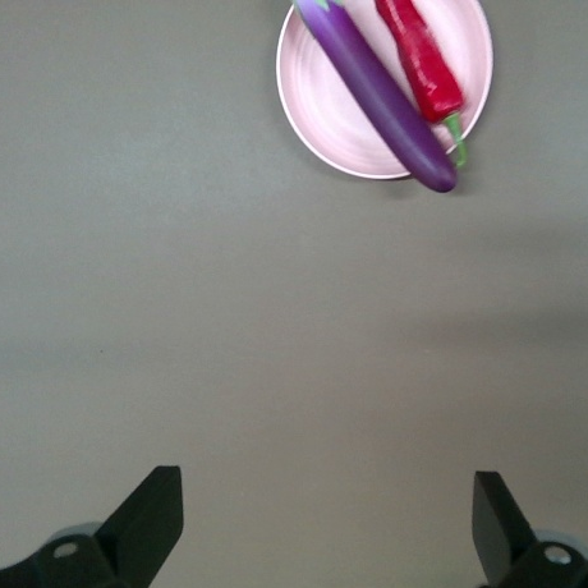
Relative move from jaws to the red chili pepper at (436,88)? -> Right: 7.9 cm, then up: 23.7 cm, then forward: 30.0 cm.
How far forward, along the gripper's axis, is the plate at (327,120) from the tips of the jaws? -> 33.9 cm.
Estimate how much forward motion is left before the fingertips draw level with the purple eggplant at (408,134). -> 29.4 cm.
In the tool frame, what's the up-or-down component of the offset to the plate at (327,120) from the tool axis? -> Up: 22.1 cm.
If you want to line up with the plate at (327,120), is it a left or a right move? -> Left.
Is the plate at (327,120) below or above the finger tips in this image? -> Above.
